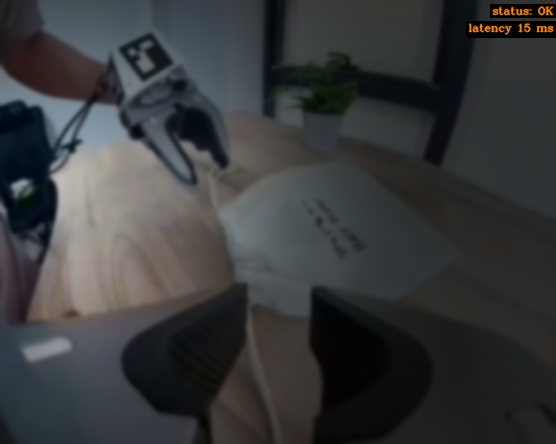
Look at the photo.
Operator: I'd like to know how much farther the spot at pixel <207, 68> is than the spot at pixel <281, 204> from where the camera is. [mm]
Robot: 608 mm
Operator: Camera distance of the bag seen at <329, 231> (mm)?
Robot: 260 mm
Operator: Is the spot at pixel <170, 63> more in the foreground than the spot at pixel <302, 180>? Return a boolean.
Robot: true
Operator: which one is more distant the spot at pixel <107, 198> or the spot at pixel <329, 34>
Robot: the spot at pixel <329, 34>
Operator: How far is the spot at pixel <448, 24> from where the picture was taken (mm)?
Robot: 362 mm
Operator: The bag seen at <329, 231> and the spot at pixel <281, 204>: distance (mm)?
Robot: 82 mm
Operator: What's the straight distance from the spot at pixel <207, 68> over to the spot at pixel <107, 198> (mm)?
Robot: 976 mm
